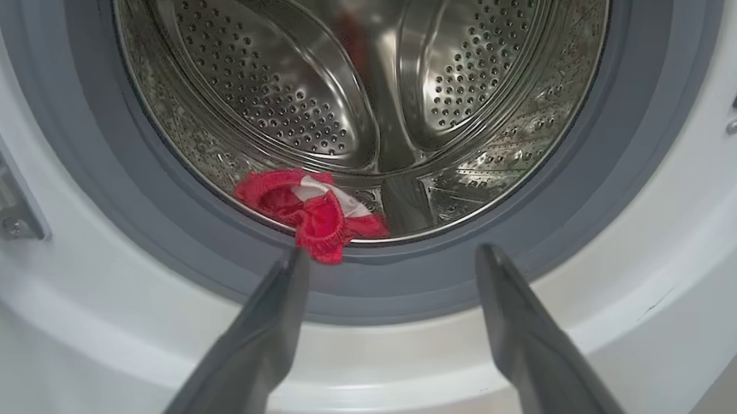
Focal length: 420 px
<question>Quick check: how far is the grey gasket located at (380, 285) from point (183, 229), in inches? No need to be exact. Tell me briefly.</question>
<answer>From the grey gasket located at (380, 285) to point (183, 229) it is 5 in.</answer>
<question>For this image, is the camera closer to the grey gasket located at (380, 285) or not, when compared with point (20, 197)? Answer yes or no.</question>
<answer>no</answer>
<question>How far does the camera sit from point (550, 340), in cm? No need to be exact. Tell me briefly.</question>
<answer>Relative to the camera, point (550, 340) sits at a depth of 7 cm.</answer>
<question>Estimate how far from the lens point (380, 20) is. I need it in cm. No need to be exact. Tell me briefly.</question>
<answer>From where the picture was taken, point (380, 20) is about 52 cm away.</answer>
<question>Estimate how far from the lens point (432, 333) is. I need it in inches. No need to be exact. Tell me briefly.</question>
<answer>The depth of point (432, 333) is 12 in.</answer>
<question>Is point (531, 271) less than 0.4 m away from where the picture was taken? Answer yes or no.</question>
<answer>yes</answer>
